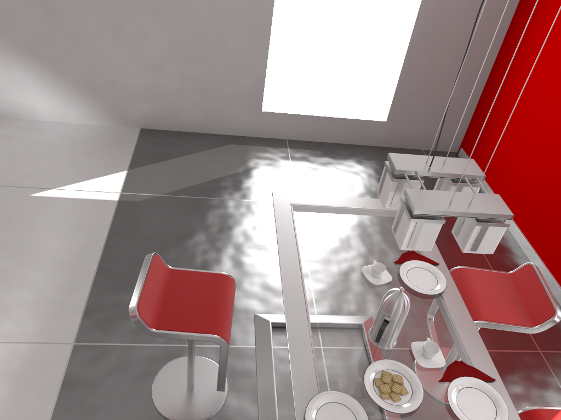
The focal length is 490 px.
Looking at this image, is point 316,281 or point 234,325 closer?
point 316,281

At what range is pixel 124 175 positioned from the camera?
4225 mm

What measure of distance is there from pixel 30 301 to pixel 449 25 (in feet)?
13.5

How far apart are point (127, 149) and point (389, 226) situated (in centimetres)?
295

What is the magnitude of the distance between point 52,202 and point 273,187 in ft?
5.97

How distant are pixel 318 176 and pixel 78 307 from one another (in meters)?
2.44

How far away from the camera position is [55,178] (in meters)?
4.07

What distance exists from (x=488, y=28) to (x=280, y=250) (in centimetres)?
353

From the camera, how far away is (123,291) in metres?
3.20

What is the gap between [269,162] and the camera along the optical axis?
15.4 ft

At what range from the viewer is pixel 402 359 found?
1.84 m

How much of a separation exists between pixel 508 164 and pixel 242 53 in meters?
2.64

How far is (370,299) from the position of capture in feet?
6.76

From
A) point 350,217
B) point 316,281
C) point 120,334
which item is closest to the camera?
point 316,281

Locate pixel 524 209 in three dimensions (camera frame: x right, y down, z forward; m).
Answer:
(2.08, -0.01, 4.15)

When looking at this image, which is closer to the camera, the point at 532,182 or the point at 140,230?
the point at 140,230

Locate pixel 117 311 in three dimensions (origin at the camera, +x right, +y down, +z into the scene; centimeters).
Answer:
(-103, 65, 307)

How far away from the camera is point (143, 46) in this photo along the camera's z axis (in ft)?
14.4

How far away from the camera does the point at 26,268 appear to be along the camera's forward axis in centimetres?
325

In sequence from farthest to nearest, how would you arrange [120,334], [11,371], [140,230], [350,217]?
[140,230] > [120,334] > [11,371] > [350,217]

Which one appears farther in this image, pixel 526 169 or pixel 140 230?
pixel 526 169

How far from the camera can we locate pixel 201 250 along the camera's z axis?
361 centimetres

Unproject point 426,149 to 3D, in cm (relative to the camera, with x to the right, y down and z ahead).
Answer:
(159, -66, 530)
